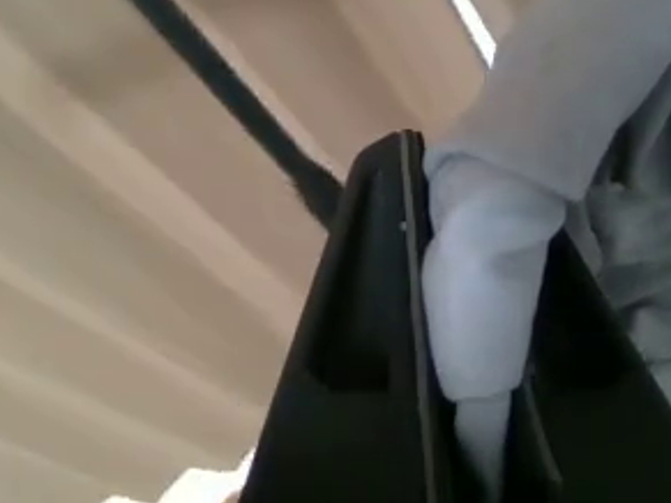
Query: Where along the depth axis is the point at (270, 33), counting from the camera?
a: 116.8 centimetres b: 64.4 centimetres c: 35.5 centimetres
Result: b
Query: At what distance from the camera does the point at (187, 453) appear?
a: 121.7 centimetres b: 236.0 centimetres c: 457.7 centimetres
Result: a
Query: The point at (104, 220) is how far from the camera?
a: 78.8 centimetres b: 127.4 centimetres
Result: a
